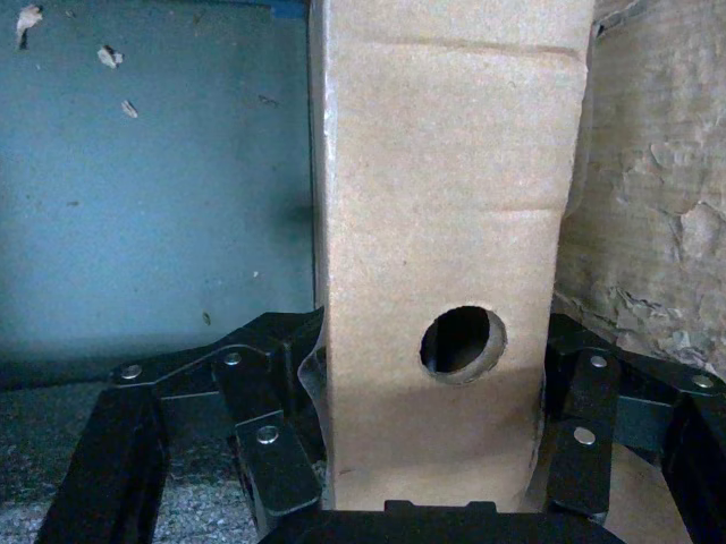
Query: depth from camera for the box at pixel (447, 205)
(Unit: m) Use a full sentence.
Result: The z-distance from the camera to the box at pixel (447, 205) is 0.107 metres.
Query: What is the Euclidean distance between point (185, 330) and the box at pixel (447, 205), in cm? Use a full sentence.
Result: Measured in 3D, the distance from point (185, 330) to the box at pixel (447, 205) is 20.2 centimetres.
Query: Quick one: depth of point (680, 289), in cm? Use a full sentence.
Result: Point (680, 289) appears at a camera distance of 11.7 centimetres.
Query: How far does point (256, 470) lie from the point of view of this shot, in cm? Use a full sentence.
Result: The camera sees point (256, 470) at a depth of 8.1 centimetres.
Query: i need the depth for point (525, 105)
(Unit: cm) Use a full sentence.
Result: In camera coordinates, point (525, 105) has a depth of 10.3 centimetres.
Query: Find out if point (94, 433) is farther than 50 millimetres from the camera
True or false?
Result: True.
